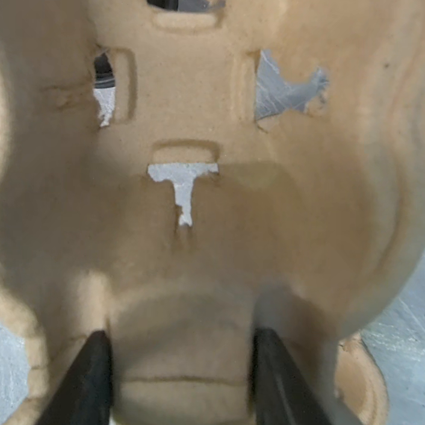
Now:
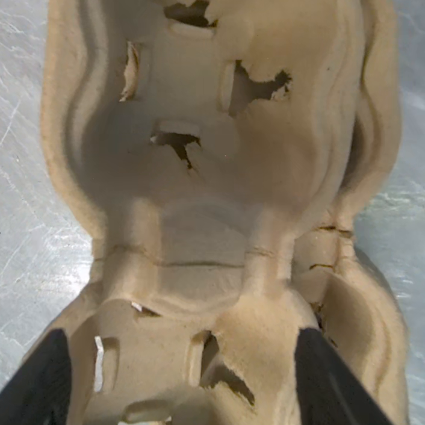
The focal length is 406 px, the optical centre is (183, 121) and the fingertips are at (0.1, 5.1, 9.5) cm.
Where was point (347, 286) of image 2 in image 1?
[351, 360]
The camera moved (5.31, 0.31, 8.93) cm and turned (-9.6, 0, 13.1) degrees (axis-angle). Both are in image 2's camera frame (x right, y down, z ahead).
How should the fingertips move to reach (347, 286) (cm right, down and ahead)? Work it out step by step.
Match in image 1: (351, 360)
Lens distortion: small, but non-square pixels can throw off triangulation
Depth ≈ 14.9 cm
Right of the camera ≈ 6.0 cm
Down from the camera ≈ 5.7 cm
From the fingertips = (right, down, depth) - fingertips = (6.0, 5.7, 14.9) - (0.1, 5.1, 9.5) = (5.9, 0.6, 5.4) cm
Between the fingers? no
